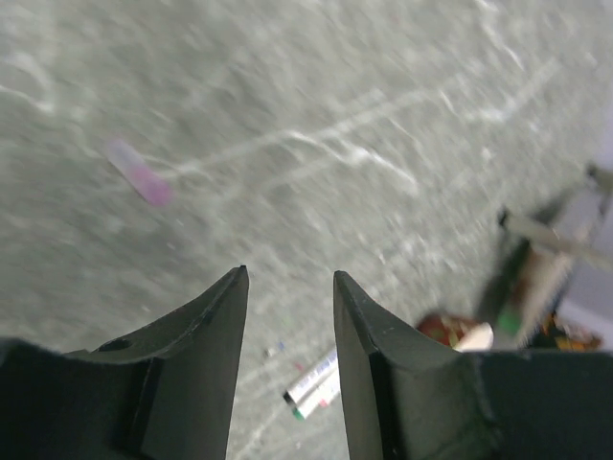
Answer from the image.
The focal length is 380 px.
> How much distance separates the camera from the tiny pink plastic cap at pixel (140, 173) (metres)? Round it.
0.19 m
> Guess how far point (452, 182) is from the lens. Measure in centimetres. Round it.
38 cm
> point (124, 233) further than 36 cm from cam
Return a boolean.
false
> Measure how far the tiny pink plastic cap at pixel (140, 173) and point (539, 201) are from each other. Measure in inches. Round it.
22 in
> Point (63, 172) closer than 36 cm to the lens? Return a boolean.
true
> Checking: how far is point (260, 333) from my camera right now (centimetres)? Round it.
30 cm
